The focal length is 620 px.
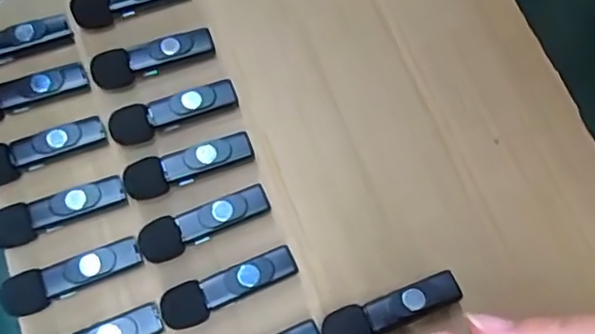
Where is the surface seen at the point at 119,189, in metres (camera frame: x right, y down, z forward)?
(-0.088, 0.011, 0.306)

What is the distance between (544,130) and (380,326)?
0.440 ft

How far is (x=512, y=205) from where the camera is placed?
0.306 metres

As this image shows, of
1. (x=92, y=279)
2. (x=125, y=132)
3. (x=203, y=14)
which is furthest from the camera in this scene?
(x=203, y=14)

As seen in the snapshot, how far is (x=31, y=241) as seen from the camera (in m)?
0.299

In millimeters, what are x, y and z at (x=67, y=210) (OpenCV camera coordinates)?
(-110, 21, 294)

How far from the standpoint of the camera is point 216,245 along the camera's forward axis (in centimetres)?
30.3

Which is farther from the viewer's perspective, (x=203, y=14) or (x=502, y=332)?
(x=203, y=14)

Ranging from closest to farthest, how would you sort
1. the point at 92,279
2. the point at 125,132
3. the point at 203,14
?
the point at 92,279 → the point at 125,132 → the point at 203,14

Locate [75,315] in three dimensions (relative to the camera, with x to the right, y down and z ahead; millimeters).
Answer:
(-104, 70, 291)

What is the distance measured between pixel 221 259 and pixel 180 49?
4.44 inches

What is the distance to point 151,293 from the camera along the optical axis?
0.969 ft

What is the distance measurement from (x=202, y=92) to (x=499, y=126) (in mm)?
156

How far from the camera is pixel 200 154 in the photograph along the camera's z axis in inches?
11.92

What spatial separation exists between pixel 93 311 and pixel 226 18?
0.563ft

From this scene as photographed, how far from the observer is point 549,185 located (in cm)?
30.6

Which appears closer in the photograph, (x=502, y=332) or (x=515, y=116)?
(x=502, y=332)

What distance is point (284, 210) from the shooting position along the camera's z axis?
0.312 meters

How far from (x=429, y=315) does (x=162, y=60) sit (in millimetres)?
186

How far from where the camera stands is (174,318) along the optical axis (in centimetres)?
28.1

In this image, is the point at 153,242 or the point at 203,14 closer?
the point at 153,242

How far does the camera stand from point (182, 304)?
0.283 m

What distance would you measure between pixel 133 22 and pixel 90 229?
11.9cm
